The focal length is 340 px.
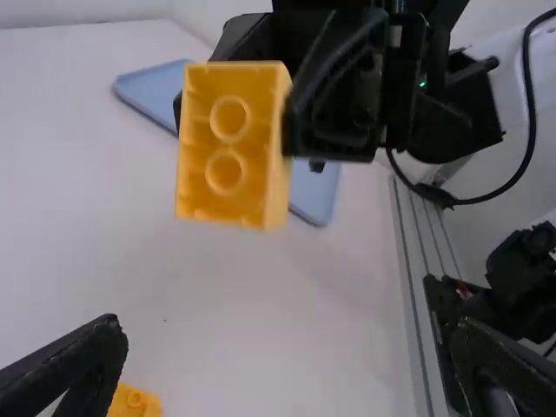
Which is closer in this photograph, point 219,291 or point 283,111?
point 283,111

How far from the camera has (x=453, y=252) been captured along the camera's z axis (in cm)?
70.0

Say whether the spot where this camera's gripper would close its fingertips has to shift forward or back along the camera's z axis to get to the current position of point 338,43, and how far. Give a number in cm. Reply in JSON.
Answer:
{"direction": "forward", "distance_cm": 2.7}

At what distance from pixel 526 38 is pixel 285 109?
223mm

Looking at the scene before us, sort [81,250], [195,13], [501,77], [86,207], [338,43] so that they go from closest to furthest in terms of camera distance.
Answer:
1. [338,43]
2. [501,77]
3. [81,250]
4. [86,207]
5. [195,13]

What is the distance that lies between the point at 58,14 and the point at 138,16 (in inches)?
9.46

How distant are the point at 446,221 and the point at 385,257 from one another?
0.335 meters

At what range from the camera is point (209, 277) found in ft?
1.136

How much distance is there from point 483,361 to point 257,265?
1.075ft

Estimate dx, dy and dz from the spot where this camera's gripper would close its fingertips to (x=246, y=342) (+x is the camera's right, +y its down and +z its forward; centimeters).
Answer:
(-3.7, 8.8, 22.1)

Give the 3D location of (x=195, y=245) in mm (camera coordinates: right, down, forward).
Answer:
(-96, 36, 366)

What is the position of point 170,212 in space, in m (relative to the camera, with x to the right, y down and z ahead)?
(-0.129, 0.001, 0.380)

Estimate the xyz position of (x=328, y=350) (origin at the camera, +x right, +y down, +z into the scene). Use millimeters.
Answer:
(47, 150, 365)

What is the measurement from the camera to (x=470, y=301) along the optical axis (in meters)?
0.413

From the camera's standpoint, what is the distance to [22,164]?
1.042 ft

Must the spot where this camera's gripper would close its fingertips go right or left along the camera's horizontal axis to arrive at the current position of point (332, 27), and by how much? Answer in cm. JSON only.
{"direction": "right", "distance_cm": 1.8}

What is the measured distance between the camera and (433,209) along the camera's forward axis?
849 mm

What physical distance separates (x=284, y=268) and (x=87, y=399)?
0.343 metres

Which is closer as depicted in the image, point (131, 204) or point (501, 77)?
point (501, 77)

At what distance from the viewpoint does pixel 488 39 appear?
0.836ft

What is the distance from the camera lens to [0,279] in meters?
0.242

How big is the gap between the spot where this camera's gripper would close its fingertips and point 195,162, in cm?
5.8

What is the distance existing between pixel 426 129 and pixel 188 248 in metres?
0.254

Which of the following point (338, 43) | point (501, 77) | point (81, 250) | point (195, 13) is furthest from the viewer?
point (195, 13)

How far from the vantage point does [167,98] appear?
54.6 centimetres

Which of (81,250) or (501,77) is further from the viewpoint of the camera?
(81,250)

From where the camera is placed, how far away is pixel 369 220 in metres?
0.649
